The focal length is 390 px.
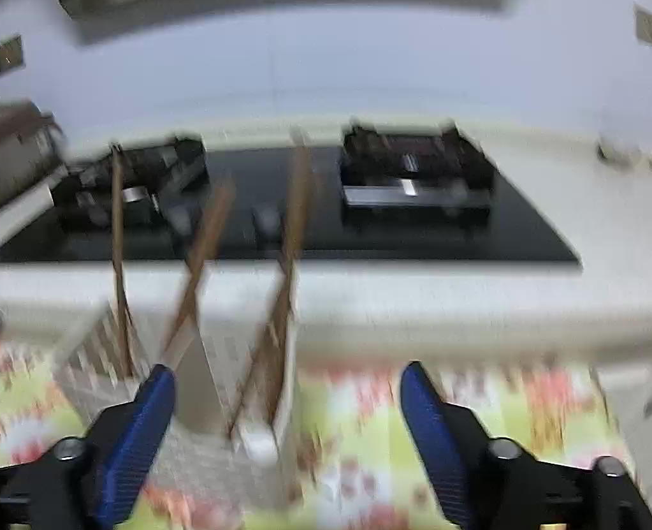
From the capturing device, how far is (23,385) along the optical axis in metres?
0.35

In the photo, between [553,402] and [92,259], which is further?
[92,259]

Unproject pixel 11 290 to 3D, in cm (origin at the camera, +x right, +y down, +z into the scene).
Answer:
(-37.7, 2.9, 36.1)

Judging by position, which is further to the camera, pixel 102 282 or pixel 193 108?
pixel 193 108

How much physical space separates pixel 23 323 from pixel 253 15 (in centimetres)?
71.7

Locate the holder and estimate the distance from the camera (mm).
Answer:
(217, 450), 199 mm

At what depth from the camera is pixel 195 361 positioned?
255 mm

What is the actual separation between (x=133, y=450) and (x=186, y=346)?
0.553ft

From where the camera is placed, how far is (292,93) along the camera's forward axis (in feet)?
2.59

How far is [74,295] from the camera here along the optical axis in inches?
13.81

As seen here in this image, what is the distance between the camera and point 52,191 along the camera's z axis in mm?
512

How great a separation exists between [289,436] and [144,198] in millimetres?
421

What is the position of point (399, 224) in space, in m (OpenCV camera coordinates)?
(0.085, -0.046, 0.447)

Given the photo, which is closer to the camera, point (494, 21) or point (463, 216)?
point (463, 216)

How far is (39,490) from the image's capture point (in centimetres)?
5.6

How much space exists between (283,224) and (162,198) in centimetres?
22.4

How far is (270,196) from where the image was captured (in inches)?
20.91

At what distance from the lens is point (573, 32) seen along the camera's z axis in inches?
25.59
